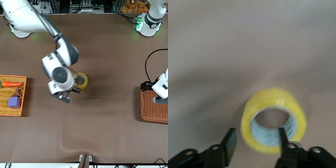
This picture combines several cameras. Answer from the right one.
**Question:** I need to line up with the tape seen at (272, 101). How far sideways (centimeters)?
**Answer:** 2 centimeters right

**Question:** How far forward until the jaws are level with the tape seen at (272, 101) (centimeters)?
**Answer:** 4 centimeters

